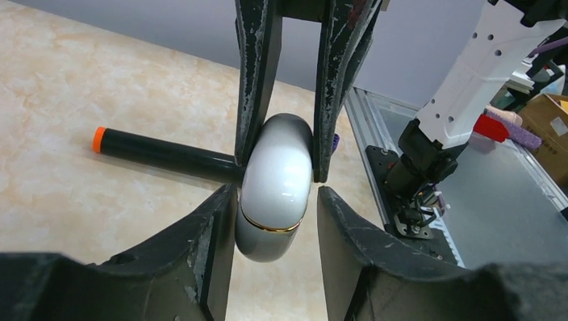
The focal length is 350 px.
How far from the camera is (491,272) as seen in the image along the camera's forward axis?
34mm

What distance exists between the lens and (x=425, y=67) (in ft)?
2.685

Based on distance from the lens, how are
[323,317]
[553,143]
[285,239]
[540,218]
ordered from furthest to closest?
[553,143]
[540,218]
[323,317]
[285,239]

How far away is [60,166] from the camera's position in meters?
0.403

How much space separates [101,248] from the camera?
1.184ft

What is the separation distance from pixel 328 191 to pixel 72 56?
0.566m

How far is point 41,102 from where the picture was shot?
1.489 ft

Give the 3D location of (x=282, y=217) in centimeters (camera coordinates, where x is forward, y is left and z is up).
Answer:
(11.0, 0.1, -1.8)

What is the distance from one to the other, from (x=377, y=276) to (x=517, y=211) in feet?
2.705

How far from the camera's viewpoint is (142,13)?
0.665 meters

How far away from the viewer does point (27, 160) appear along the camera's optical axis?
1.287 feet

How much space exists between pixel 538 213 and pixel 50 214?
2.918 ft

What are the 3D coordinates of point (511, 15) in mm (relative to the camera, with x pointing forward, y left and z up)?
(364, -239, 152)

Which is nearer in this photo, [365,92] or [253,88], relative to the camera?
[253,88]

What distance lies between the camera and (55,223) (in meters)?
0.358

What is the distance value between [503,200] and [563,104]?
104.37 inches

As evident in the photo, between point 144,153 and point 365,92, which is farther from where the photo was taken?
point 365,92

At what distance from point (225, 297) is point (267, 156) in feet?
0.168

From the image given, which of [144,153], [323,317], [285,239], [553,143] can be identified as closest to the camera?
[285,239]

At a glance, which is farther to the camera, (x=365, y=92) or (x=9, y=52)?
(x=365, y=92)

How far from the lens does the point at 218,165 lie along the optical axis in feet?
1.501

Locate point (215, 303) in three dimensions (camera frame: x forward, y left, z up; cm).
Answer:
(10.4, 2.0, -4.3)

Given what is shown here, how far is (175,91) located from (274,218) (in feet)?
1.707
